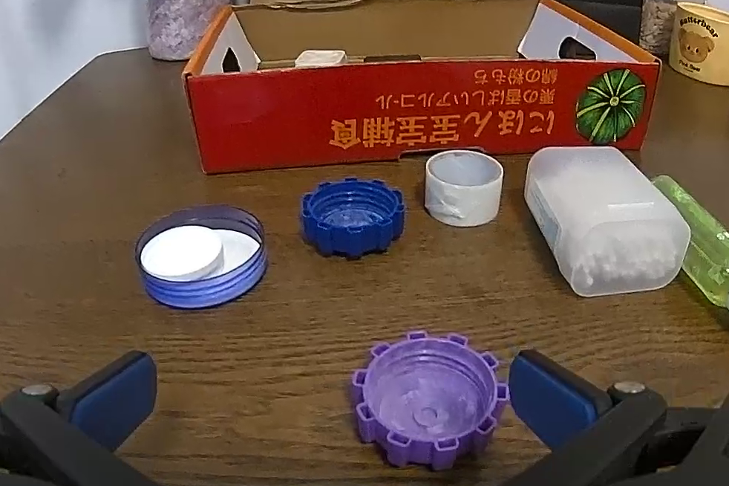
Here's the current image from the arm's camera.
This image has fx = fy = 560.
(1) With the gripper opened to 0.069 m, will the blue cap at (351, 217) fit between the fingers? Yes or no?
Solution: Yes
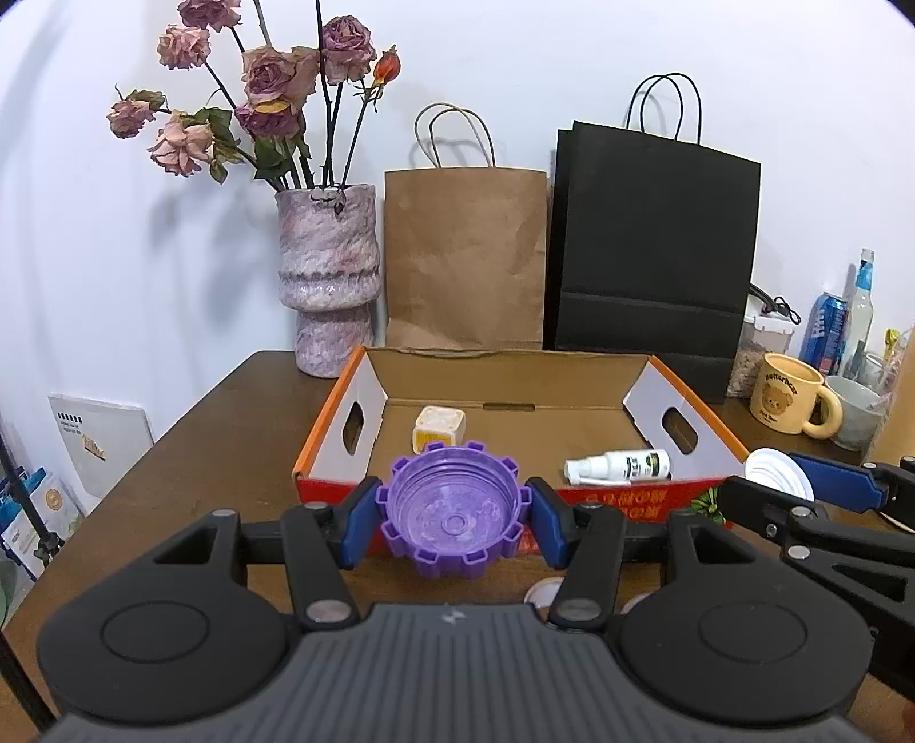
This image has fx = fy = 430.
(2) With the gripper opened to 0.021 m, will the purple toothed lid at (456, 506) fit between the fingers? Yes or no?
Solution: No
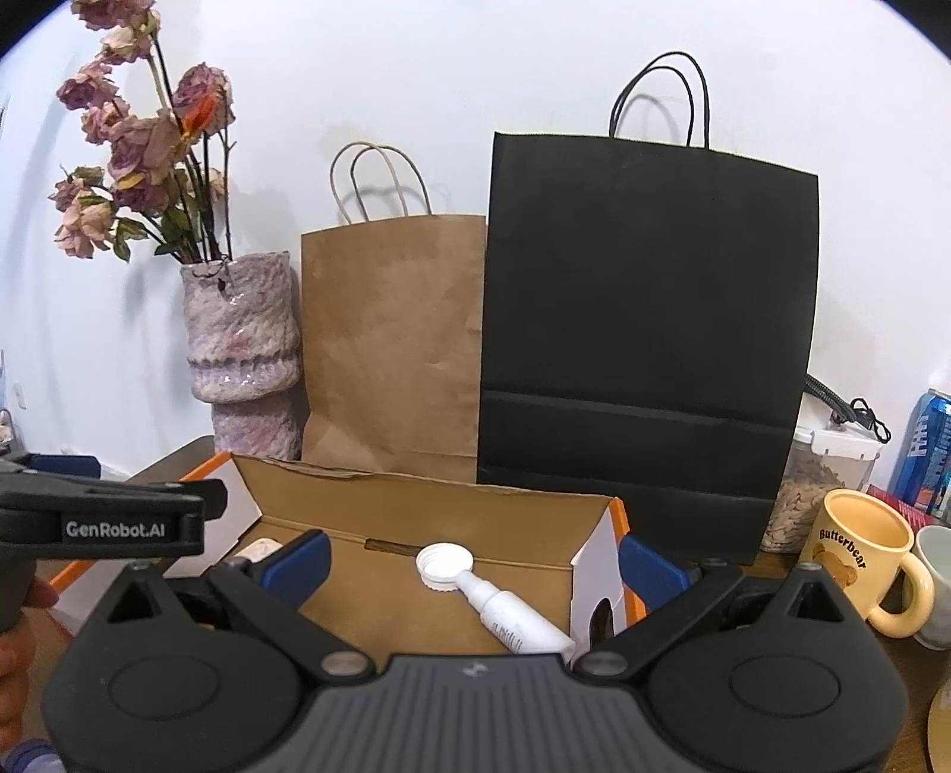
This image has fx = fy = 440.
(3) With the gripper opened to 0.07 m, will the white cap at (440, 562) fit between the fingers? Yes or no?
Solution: Yes
